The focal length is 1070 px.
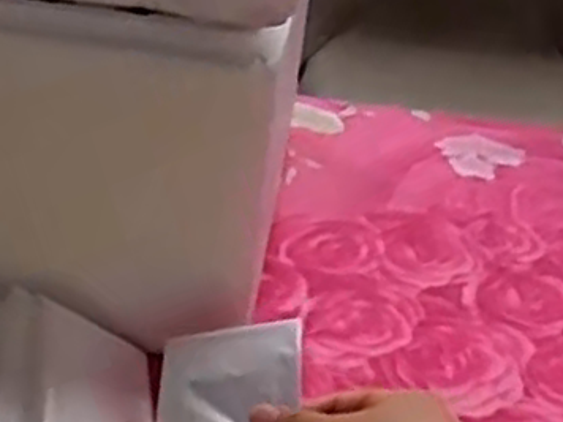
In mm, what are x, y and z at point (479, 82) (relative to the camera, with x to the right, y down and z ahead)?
(253, -163, 1385)

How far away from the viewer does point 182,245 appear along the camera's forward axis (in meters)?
0.485

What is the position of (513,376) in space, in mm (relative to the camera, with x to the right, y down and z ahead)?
(118, 85, 545)

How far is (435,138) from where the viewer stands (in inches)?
29.33

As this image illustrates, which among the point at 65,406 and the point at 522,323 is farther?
the point at 522,323

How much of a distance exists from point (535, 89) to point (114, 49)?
0.975m

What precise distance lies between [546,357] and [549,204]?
0.155 m

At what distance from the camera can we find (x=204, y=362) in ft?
1.514

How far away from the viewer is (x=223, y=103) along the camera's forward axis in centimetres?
45.4

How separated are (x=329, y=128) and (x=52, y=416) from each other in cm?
36.7

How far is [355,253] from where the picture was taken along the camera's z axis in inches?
24.13

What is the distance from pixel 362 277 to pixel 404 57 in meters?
0.869

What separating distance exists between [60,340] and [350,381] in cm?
14.6

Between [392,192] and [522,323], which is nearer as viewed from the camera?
[522,323]

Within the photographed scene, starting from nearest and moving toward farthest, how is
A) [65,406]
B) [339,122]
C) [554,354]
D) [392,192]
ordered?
[65,406] → [554,354] → [392,192] → [339,122]

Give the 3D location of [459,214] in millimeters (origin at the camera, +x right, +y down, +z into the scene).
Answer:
(109, 2, 661)

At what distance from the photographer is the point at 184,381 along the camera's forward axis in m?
0.458

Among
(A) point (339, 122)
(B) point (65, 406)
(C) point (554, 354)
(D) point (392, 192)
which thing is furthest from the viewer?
(A) point (339, 122)

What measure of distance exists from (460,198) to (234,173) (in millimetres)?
251

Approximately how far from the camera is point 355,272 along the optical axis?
0.597 m

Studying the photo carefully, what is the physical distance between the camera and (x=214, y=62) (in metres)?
0.447

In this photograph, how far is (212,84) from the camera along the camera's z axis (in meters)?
0.452
